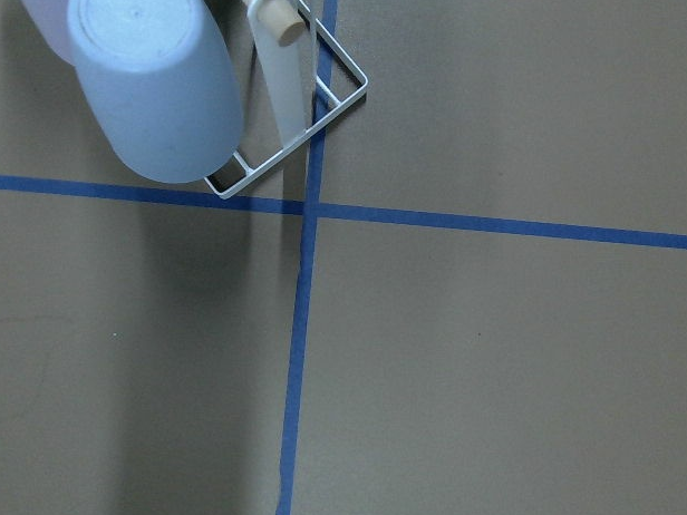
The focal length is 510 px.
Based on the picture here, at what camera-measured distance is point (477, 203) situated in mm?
366

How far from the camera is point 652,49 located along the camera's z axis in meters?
0.379

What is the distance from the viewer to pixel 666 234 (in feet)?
1.211

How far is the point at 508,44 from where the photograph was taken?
0.375 meters

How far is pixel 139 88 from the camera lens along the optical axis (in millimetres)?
210

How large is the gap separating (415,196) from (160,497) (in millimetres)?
269

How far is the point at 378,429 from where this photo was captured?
1.156 feet

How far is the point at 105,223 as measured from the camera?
356mm

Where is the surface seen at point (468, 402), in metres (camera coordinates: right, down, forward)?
(0.087, 0.101, 0.355)

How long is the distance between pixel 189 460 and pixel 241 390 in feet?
0.190

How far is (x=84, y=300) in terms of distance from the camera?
35.2 centimetres

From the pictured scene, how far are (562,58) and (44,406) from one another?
0.439m

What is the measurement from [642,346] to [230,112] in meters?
0.319

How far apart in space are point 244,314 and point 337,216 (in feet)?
0.307

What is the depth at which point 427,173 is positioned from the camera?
366mm

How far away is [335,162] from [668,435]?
0.304 m

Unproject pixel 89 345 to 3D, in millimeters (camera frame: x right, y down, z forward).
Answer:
(-172, 59, 350)

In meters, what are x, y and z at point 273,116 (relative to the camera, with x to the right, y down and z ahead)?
(-0.049, -0.100, 0.365)
